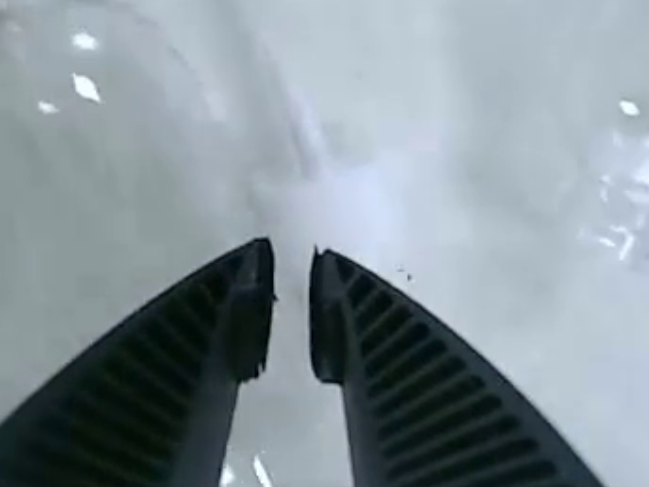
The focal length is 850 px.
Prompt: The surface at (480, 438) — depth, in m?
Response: Approximately 0.098 m

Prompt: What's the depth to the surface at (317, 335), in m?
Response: Approximately 0.129 m

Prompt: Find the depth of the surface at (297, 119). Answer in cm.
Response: Approximately 16.8 cm

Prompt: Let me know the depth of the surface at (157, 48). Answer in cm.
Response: Approximately 16.3 cm

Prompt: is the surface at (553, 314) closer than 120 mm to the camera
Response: No

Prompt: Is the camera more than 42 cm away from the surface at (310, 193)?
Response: No

